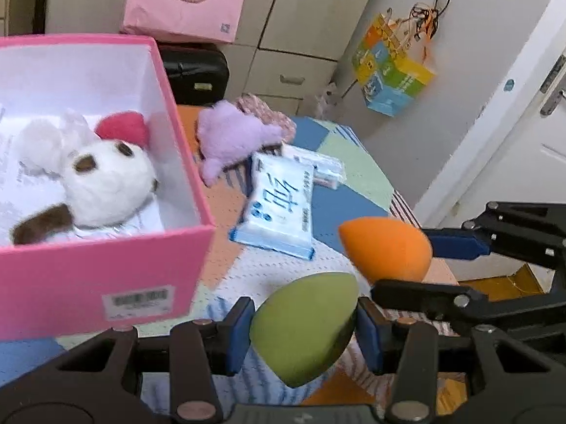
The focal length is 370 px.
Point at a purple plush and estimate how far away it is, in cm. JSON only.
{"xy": [233, 136], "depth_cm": 38.9}
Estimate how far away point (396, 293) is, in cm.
17.8
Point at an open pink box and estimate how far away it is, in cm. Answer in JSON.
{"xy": [52, 280], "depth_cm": 16.9}
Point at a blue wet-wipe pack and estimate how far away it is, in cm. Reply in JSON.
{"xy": [280, 207], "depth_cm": 37.3}
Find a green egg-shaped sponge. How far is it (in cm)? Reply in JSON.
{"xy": [306, 327], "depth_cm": 13.4}
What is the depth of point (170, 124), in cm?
27.4
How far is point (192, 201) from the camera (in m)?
0.23
